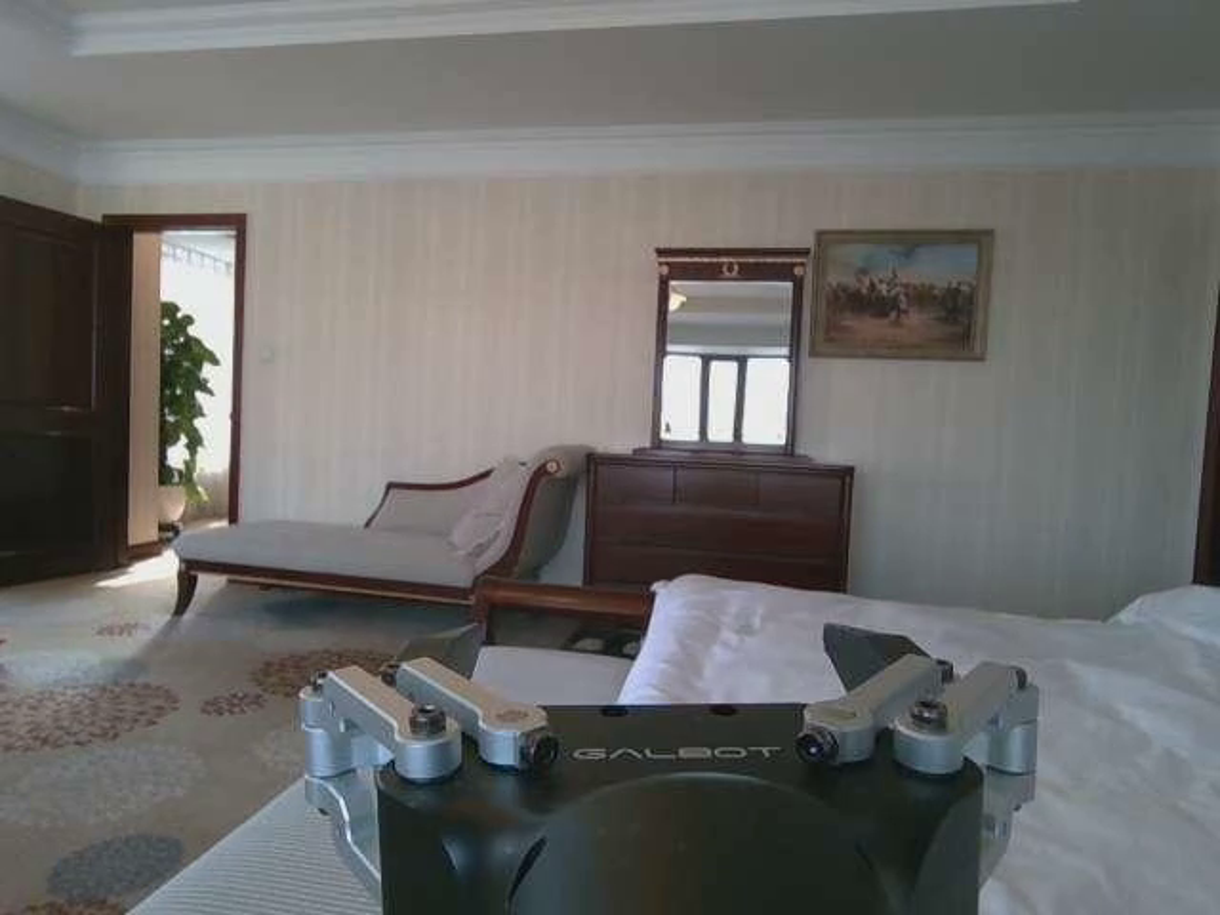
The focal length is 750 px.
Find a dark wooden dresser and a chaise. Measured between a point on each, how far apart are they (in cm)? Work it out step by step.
Dark wooden dresser: pixel (671, 513), depth ≈ 333.2 cm
Chaise: pixel (433, 538), depth ≈ 371.9 cm
Gap in the image plane ≈ 115.7 cm
Depth gap = 371.9 - 333.2 = 38.7 cm
Total distance = √(gap in the image plane² + depth gap²) = √(115.7² + 38.7²) = 122.0 cm
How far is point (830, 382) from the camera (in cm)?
365.9
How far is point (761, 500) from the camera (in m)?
3.264
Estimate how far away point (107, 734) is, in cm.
223.5
